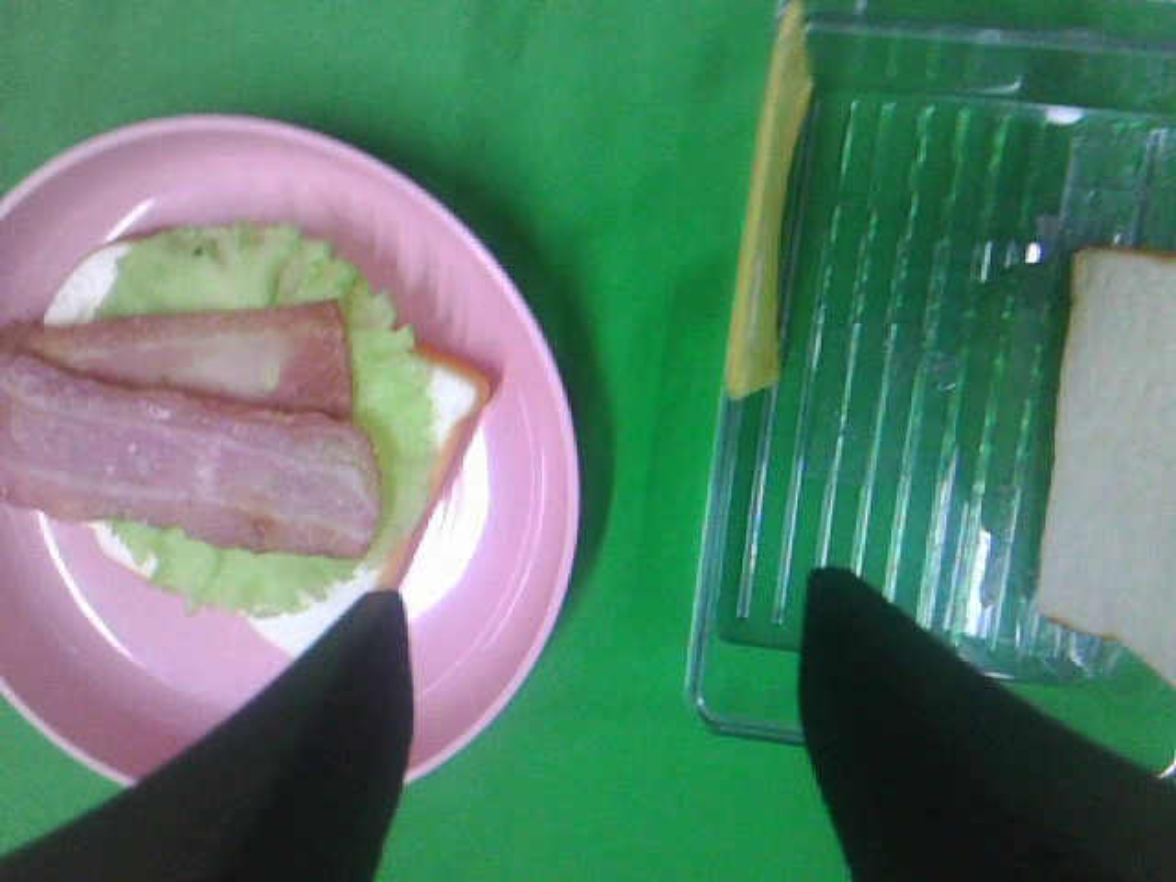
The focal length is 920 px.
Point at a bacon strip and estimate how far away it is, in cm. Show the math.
Location: (260, 478)
Edge pixels: (170, 526), (197, 396)
Apparent size = √((197 − 170)² + (526 − 396)²) = 133 px
Real size ≈ 4.2 cm
Distance = focal length × real size / apparent size = 920 × 4.2 / 133 = 29.1 cm
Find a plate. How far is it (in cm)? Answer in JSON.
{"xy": [120, 675], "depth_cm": 30.6}
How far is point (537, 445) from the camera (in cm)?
28.3
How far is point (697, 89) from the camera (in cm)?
27.8
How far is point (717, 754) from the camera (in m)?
0.30
